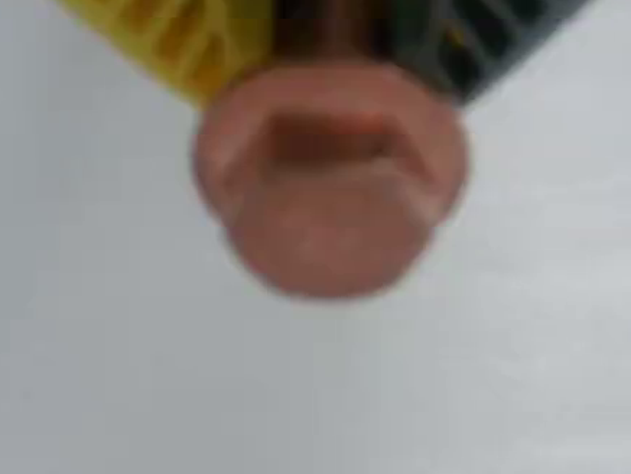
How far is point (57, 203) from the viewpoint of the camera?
0.839 feet

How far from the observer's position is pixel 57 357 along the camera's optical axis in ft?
0.789

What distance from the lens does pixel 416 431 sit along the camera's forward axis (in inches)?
8.01

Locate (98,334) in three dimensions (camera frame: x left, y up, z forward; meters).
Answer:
(0.078, -0.035, 0.240)

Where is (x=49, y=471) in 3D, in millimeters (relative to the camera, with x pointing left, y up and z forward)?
(91, -81, 228)

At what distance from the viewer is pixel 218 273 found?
237 millimetres

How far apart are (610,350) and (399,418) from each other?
70 mm

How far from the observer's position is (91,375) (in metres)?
0.236

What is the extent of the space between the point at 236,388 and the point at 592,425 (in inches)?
4.55

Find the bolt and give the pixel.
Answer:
[332,187]

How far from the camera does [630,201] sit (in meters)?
0.212

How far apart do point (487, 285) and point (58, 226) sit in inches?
6.29

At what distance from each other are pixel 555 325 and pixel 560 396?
2.2cm

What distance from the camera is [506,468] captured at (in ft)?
0.633

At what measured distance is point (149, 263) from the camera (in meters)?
0.243
